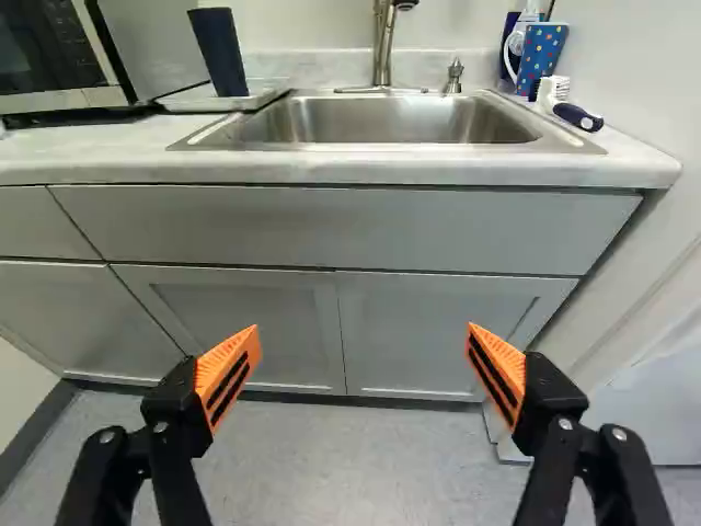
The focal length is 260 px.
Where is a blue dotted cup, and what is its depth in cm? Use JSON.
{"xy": [542, 56], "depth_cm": 59.8}
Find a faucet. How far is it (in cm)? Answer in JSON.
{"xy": [386, 37], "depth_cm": 65.2}
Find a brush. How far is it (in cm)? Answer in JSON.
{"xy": [577, 116], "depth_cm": 44.5}
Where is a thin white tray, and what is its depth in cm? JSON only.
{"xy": [227, 103], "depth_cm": 54.7}
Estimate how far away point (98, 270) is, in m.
0.532
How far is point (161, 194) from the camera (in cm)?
40.0
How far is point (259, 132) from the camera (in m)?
0.538
